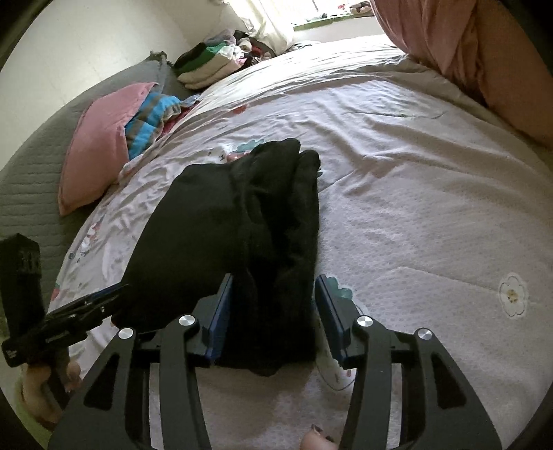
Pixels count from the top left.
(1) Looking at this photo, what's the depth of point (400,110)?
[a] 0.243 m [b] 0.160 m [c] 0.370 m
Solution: a
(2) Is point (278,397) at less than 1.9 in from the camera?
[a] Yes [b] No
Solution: b
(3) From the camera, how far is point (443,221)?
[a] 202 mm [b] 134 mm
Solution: b
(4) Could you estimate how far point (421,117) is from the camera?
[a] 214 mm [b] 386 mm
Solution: a
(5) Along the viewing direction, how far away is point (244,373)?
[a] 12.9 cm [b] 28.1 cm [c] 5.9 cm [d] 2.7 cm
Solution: a
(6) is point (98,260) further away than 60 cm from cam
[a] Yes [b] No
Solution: b
